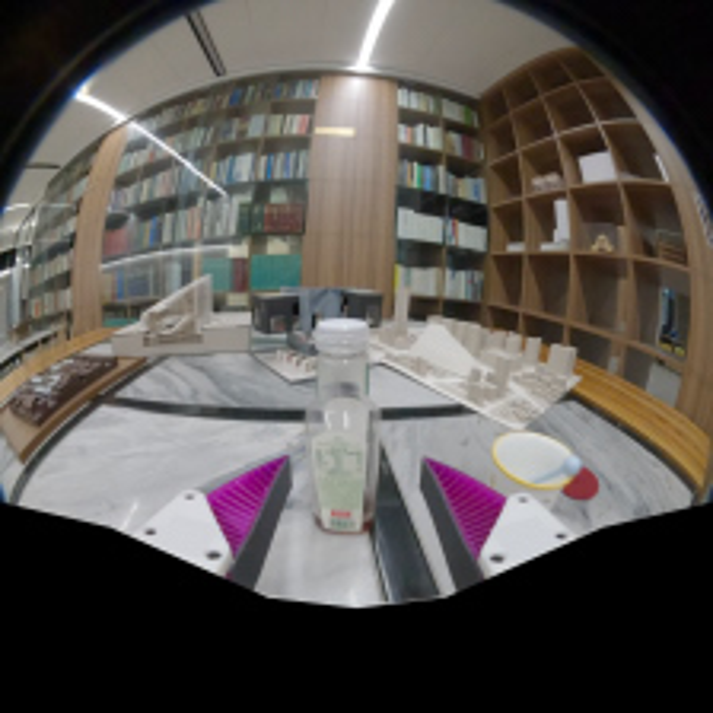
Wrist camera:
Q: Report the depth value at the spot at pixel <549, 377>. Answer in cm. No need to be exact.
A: Roughly 66 centimetres.
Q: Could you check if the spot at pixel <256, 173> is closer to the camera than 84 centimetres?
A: no
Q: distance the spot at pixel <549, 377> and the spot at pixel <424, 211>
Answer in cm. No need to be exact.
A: Around 218 centimetres.
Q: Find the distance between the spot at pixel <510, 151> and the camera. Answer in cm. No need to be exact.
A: Approximately 198 centimetres.
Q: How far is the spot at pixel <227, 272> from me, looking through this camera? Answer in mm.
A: The spot at pixel <227, 272> sits about 2123 millimetres away.
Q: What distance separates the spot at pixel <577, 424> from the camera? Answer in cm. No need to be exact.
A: Approximately 43 centimetres.
